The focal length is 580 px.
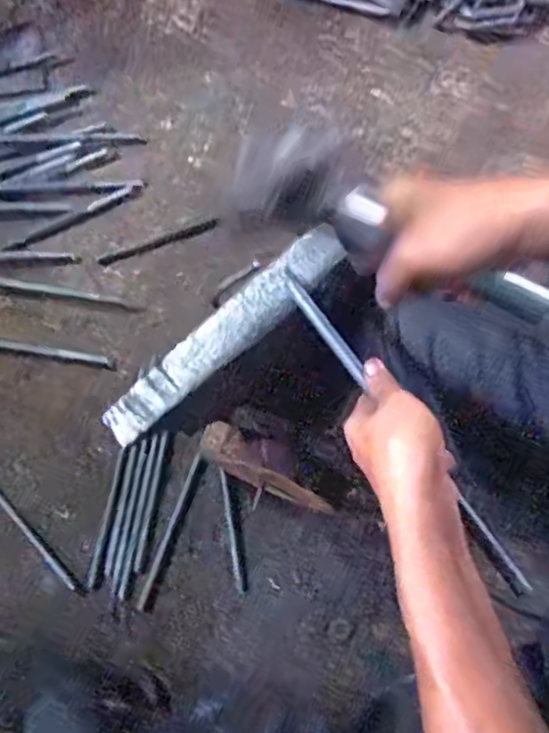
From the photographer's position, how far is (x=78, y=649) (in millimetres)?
661

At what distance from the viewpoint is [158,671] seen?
659 millimetres

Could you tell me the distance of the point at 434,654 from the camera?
12.14 inches

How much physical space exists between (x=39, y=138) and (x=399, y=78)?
0.631m

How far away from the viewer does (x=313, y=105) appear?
104.5 cm

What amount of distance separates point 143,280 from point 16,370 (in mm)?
229

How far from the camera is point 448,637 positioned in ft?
1.025

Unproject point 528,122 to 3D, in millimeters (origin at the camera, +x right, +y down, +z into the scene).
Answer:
(432, -412, 1028)

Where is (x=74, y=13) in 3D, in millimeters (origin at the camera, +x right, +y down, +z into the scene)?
(-363, -631, 1077)

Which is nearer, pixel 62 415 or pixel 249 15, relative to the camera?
pixel 62 415

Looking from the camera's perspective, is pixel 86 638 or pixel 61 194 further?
pixel 61 194

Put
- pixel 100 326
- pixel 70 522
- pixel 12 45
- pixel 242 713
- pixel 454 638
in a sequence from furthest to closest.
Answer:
pixel 12 45, pixel 100 326, pixel 70 522, pixel 242 713, pixel 454 638

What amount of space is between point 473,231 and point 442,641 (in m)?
0.235

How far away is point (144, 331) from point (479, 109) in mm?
691

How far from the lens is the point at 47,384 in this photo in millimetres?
826

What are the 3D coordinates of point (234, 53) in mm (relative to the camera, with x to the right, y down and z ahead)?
(-74, -561, 1084)

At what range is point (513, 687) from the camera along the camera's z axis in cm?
31.2

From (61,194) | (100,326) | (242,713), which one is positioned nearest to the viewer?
(242,713)

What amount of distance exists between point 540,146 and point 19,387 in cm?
93.2

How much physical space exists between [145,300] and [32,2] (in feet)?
1.940

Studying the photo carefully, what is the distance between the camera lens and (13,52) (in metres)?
1.036

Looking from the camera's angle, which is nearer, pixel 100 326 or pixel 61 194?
pixel 100 326

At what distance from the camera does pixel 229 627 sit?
0.703 meters
